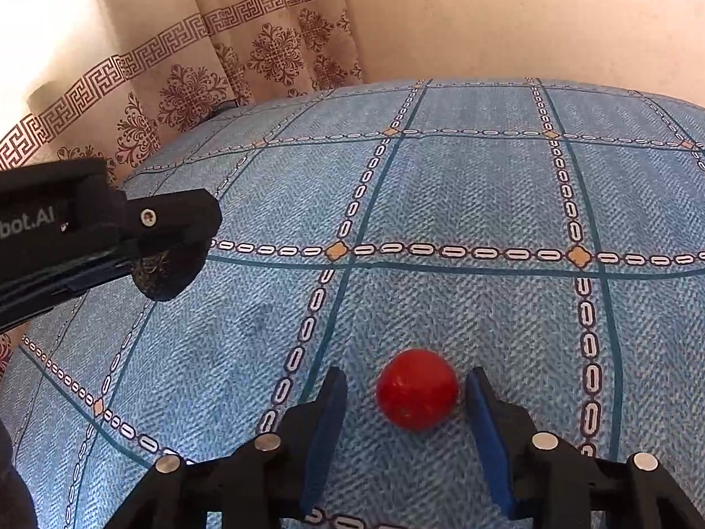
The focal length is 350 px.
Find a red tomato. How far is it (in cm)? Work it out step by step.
Location: (417, 390)
Edge pixels: (388, 419), (446, 361)
Apparent span = √((446 - 388)² + (419 - 361)²) = 82 px
True span ≈ 2.8 cm
Depth = focal length × true span / apparent span = 350 × 2.8 / 82 = 12.0 cm
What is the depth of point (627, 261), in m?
0.146
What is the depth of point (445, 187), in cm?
19.9
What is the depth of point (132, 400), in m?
0.141
